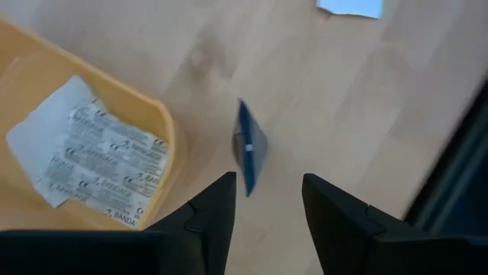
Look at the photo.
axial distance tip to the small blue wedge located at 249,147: 2.4 cm
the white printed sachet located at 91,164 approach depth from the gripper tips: 10.0 cm
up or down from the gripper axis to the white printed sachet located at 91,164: down
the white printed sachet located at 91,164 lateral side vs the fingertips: left
